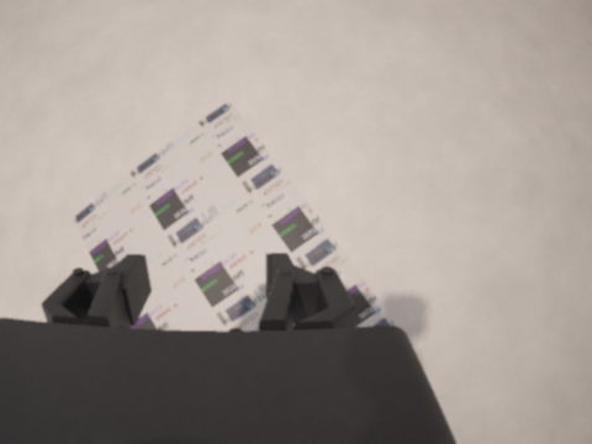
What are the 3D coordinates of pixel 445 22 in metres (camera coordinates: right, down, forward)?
(0.180, -0.232, 0.383)

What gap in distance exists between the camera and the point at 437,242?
0.337 meters

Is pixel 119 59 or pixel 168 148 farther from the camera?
pixel 119 59

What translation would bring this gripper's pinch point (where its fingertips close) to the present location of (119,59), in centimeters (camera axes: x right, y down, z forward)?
(-17.3, -21.8, 23.9)

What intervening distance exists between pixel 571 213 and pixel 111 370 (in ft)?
1.401

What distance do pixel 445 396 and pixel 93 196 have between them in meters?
0.405

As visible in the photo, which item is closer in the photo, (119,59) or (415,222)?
(415,222)

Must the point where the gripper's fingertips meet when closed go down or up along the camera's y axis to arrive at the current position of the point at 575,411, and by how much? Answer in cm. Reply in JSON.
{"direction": "down", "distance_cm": 17.7}

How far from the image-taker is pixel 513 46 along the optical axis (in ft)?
1.228

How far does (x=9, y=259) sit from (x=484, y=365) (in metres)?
0.522

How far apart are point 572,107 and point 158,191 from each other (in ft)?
1.570

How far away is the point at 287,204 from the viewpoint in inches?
13.77

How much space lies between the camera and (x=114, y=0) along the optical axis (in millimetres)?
416

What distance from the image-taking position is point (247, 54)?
15.11 inches

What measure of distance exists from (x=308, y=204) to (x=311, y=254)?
0.153ft

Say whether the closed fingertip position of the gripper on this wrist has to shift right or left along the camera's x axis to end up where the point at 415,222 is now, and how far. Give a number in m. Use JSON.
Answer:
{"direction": "right", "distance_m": 0.148}

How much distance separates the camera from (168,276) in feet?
1.122

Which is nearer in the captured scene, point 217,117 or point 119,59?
point 217,117

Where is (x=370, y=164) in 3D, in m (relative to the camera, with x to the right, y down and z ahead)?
(0.071, -0.054, 0.354)

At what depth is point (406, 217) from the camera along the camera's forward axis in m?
0.343

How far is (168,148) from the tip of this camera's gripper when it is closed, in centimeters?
25.0

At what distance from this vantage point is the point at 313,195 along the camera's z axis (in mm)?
351

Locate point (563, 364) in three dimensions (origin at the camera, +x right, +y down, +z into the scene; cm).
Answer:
(27.7, 14.4, 30.6)

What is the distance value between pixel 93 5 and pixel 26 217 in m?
0.307

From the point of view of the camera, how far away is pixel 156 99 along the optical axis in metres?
0.379
